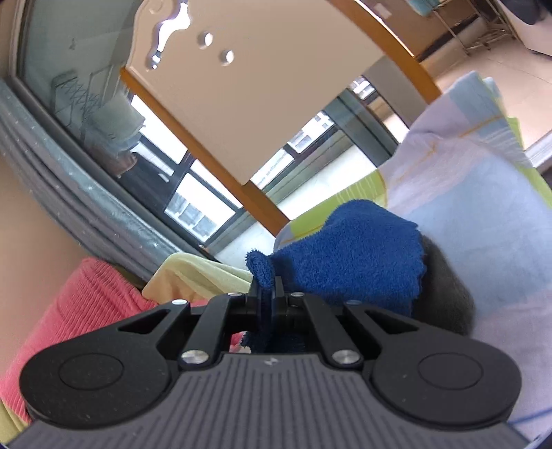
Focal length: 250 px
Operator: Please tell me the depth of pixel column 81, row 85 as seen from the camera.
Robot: 1.49 meters.
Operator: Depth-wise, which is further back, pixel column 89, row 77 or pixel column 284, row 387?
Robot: Pixel column 89, row 77.
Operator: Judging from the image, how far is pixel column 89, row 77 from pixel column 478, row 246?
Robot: 2.43 meters.
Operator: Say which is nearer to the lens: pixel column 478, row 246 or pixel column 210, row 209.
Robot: Pixel column 478, row 246.
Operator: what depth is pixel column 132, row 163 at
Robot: 1.86 meters.
